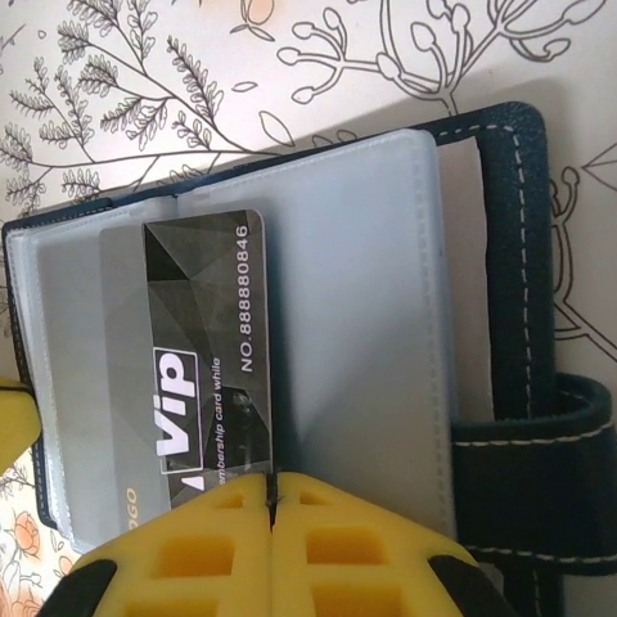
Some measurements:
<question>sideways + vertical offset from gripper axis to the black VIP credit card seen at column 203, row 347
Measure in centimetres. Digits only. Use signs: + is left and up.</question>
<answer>(1.3, 2.2)</answer>
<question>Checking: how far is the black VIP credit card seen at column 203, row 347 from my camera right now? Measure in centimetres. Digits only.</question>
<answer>10.0</answer>
